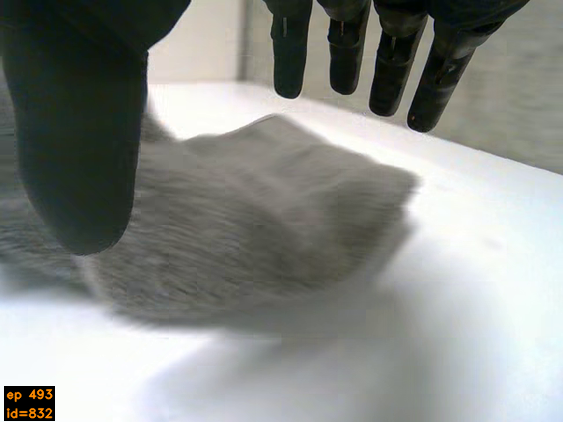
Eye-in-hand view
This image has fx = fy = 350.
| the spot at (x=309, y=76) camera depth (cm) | 82.2 |
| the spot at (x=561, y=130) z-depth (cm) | 51.0 |
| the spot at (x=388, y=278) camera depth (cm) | 25.5 |
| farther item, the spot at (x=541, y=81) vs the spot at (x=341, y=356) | spot at (x=541, y=81) |
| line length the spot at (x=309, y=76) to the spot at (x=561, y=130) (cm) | 50.7 |
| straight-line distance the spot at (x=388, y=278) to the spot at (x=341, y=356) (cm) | 8.1 |
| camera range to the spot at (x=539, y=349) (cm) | 21.2 |
